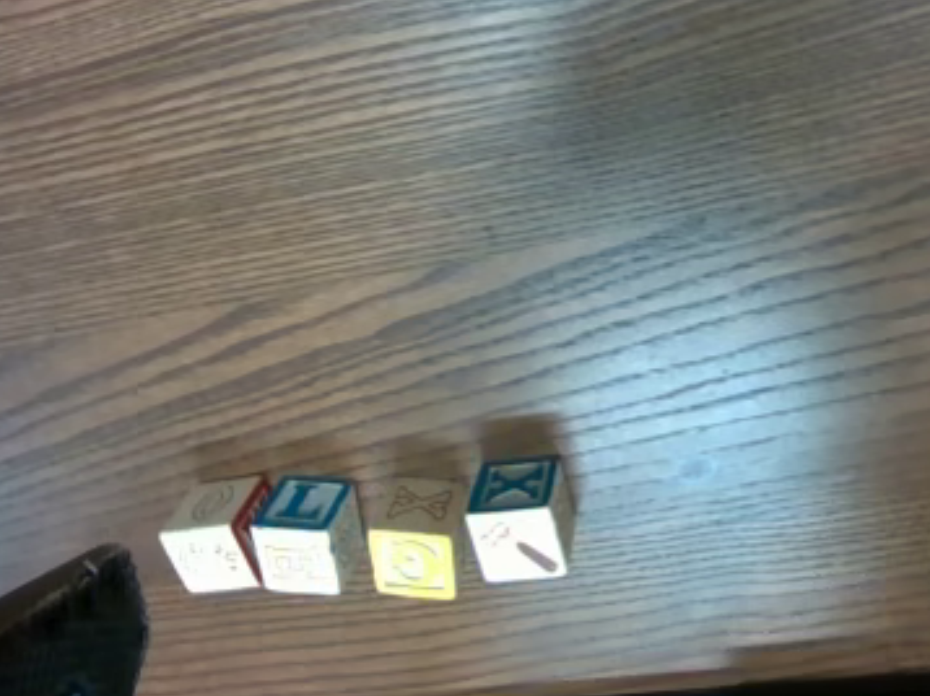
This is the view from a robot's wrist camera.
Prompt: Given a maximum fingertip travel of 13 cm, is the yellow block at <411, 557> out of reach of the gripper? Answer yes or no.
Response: yes

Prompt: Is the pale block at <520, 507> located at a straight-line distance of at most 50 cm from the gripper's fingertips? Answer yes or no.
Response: yes

